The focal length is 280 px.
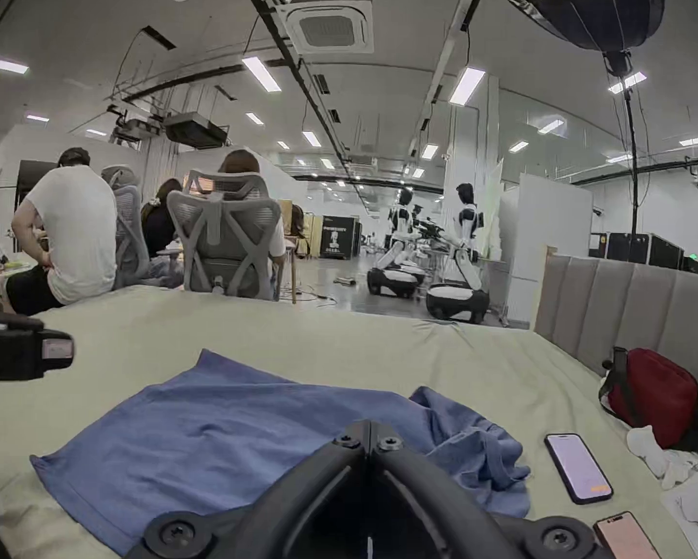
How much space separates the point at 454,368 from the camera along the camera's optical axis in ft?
2.055

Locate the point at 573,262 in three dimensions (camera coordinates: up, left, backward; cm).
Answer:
(7.9, -79.7, -76.8)

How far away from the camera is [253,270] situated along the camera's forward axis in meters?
1.278

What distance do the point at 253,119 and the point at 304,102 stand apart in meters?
1.810

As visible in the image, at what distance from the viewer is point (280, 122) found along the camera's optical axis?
22.592 feet

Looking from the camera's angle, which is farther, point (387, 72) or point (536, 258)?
point (387, 72)

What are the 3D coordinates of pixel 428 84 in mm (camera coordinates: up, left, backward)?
(4648, -1733, -5295)

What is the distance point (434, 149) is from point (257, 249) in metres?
6.710

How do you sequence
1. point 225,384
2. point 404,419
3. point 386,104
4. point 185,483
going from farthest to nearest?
1. point 386,104
2. point 225,384
3. point 404,419
4. point 185,483

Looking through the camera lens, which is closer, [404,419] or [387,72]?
[404,419]

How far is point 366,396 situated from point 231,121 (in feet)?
26.932

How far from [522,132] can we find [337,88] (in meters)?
4.797

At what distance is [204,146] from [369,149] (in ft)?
15.628

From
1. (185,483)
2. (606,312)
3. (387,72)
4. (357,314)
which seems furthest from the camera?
(387,72)

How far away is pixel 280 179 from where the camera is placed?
25.322 ft

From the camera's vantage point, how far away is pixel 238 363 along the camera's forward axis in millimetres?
521

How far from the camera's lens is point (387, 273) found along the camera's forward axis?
12.357ft

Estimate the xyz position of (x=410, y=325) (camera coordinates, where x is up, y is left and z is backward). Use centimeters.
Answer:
(-16.6, -22.0, -96.7)

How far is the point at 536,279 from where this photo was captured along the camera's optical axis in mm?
2635

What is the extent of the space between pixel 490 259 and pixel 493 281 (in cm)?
31.6

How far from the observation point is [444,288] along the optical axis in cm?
293.5

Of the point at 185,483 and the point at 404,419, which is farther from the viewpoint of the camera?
the point at 404,419

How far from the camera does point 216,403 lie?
1.286ft
